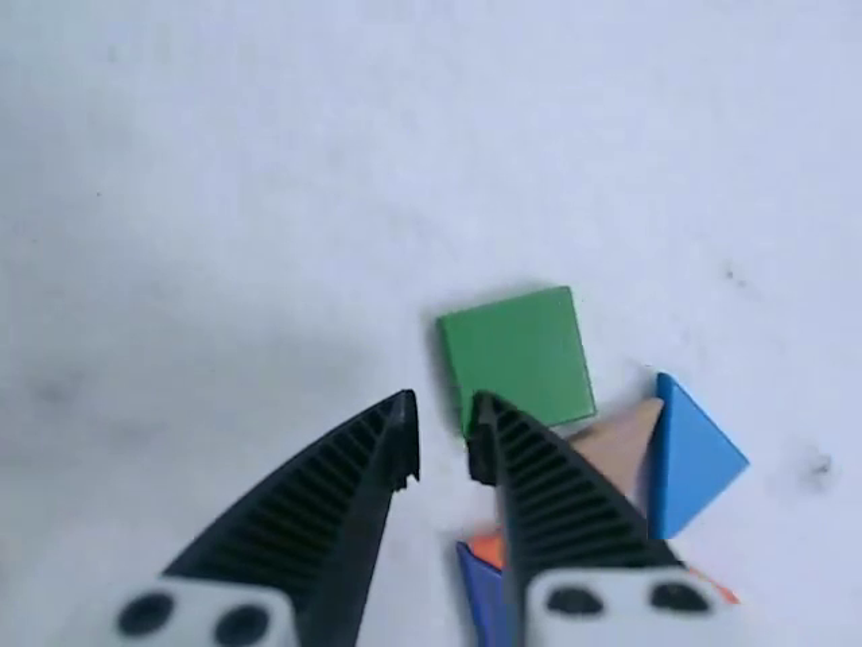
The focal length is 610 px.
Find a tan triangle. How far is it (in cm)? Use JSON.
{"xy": [612, 444], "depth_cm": 17.2}
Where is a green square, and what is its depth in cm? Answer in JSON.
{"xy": [516, 349], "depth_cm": 16.7}
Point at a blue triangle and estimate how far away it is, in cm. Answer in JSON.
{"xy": [695, 458], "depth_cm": 17.2}
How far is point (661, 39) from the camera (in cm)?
17.5
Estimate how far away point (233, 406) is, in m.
0.170
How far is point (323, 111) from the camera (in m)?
0.169
